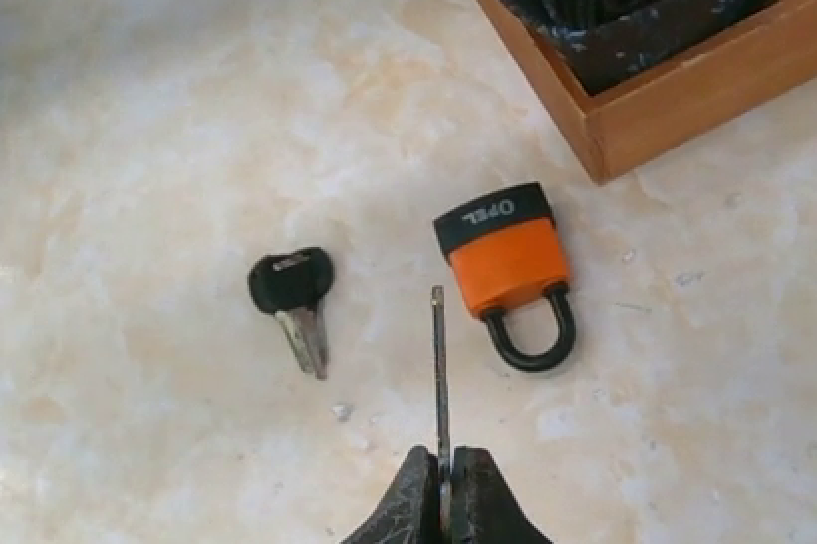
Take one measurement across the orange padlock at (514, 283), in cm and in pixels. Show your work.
Real size ≈ 4.2 cm
Opposite edges: (465, 303), (566, 262)
Size in the image = √((566 − 465)² + (303 − 262)²) = 109 px
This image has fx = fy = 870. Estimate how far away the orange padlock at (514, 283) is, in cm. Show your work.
Distance = focal length × real size / size in the image = 870 × 4.2 / 109 = 33.5 cm
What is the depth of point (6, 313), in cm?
40.5
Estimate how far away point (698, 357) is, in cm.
32.2
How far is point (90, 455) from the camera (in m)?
0.366
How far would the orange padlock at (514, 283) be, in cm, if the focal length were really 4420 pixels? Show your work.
Distance = focal length × real size / size in the image = 4420 × 4.2 / 109 = 170.3 cm
